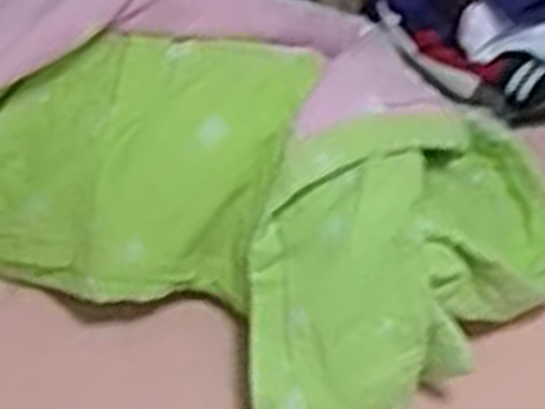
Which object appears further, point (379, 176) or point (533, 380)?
point (533, 380)

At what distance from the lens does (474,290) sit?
1084 millimetres

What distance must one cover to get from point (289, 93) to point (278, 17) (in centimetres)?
13.1

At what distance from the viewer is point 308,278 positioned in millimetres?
1073

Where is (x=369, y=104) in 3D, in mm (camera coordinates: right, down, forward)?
(88, -93, 1125)

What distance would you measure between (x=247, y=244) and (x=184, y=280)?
68 millimetres

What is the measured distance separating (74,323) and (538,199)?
49.9cm

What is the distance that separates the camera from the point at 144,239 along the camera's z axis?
1.12 metres

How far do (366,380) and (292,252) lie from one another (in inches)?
5.17

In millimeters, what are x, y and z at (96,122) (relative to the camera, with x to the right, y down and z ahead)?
(-164, -77, 1108)

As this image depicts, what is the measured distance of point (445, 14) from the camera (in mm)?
1329

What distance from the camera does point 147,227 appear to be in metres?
1.12

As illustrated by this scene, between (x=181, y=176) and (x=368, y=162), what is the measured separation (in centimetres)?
17.3

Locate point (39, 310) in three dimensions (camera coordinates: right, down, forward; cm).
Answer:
(-22.2, 10.3, 112.7)

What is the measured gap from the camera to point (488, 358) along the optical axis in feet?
3.90

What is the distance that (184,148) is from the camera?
111.1cm

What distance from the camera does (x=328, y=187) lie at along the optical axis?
3.532ft

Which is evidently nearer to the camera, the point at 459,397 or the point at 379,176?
the point at 379,176

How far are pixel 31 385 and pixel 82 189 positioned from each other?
0.623ft

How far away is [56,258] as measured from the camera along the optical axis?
3.635 ft
